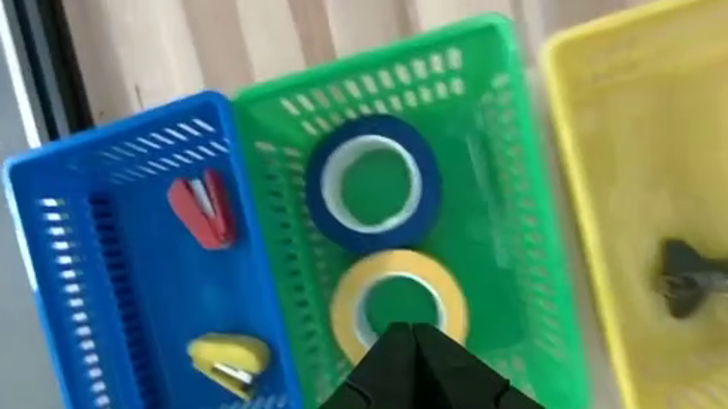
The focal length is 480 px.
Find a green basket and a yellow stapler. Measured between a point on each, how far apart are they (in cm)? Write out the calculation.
Green basket: at (526, 222), depth ≈ 20.0 cm
Yellow stapler: at (231, 363), depth ≈ 24.2 cm
Gap across the image ≈ 15.0 cm
Depth gap = 24.2 − 20.0 = 4.2 cm
Total distance = √(gap across the image² + depth gap²) = √(15.0² + 4.2²) = 15.6 cm
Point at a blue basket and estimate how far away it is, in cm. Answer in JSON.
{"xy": [57, 235], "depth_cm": 22.6}
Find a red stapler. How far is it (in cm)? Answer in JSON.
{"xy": [203, 210], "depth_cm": 24.0}
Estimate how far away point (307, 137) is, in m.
0.22
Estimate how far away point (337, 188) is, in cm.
22.4
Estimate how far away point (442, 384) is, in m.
0.08
